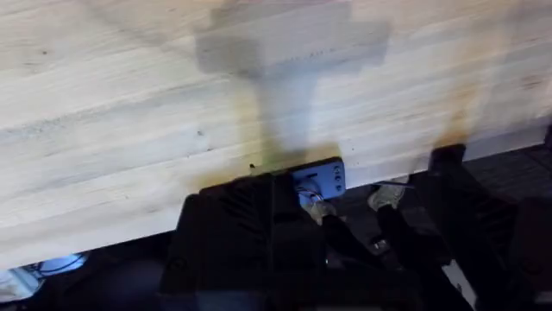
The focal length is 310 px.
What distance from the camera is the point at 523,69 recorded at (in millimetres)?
370

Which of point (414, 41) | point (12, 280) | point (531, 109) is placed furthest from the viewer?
point (12, 280)

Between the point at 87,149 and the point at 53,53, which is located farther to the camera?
the point at 87,149

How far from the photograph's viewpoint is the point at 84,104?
0.33 metres

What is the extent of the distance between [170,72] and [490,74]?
14.24 inches

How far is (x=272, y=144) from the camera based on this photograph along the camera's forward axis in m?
0.39

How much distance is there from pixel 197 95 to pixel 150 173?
13.0 cm

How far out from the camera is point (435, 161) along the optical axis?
1.463 ft

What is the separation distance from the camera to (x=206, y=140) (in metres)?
0.38

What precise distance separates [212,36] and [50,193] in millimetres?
294

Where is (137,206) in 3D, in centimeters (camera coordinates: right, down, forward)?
(-18.8, 6.5, 43.3)

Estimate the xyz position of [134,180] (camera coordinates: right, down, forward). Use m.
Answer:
(-0.179, 0.028, 0.403)

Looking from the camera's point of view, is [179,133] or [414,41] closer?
[414,41]

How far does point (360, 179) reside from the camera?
459 millimetres

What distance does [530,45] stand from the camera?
0.35 metres

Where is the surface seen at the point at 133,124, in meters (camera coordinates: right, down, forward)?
(-0.155, -0.038, 0.348)

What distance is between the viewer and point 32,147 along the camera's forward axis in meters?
0.35

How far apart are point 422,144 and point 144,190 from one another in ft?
1.24

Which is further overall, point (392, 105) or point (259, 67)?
point (392, 105)

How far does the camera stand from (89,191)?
403 millimetres

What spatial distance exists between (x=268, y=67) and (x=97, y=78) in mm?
170

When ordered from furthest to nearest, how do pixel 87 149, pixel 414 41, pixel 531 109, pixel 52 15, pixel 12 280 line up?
1. pixel 12 280
2. pixel 531 109
3. pixel 87 149
4. pixel 414 41
5. pixel 52 15

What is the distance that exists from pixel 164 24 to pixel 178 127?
113 mm
